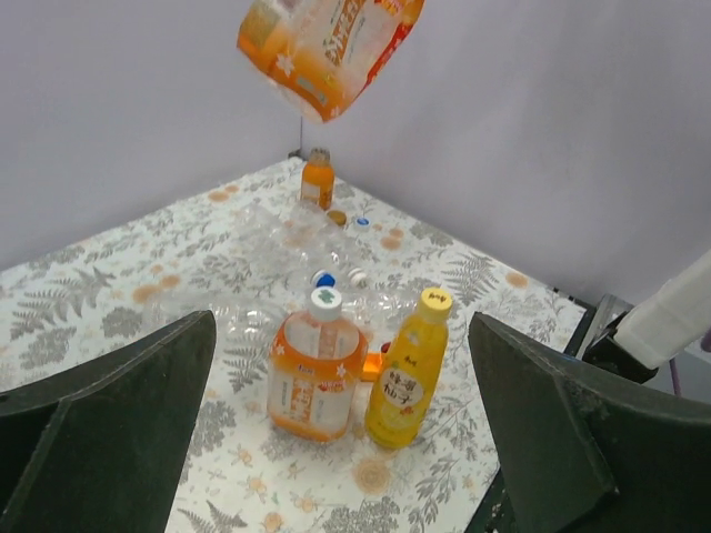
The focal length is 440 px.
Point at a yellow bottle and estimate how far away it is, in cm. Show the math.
Position in the image: (403, 391)
Endpoints: (386, 357), (437, 378)
Apparent size = sqrt((437 - 386)^2 + (378 - 357)^2) = 55 px
True size ≈ 5.5 cm
Depth = focal length * true size / apparent size = 440 * 5.5 / 55 = 44.0 cm
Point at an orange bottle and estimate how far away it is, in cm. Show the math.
Position in the image: (317, 177)
Endpoints: (315, 204), (321, 148)
Apparent size = sqrt((321 - 315)^2 + (204 - 148)^2) = 56 px
True size ≈ 10.5 cm
Depth = focal length * true size / apparent size = 440 * 10.5 / 56 = 82.5 cm
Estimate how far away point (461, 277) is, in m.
0.778
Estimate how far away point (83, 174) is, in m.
0.693
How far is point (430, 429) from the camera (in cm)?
53.9
